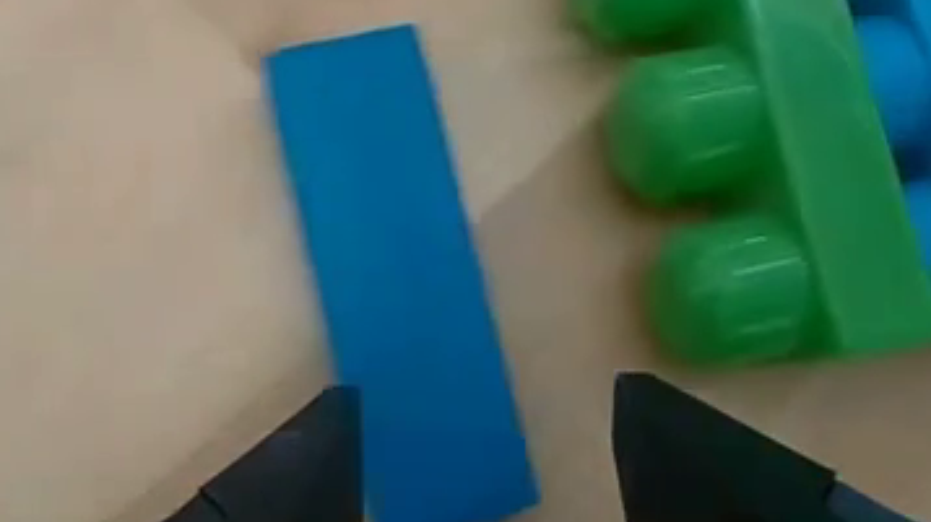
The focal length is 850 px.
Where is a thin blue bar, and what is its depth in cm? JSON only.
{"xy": [399, 338], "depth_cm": 14.8}
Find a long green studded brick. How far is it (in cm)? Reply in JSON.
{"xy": [750, 97], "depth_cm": 14.4}
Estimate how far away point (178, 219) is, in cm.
16.1
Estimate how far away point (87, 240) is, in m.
0.159
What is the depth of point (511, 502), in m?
0.146
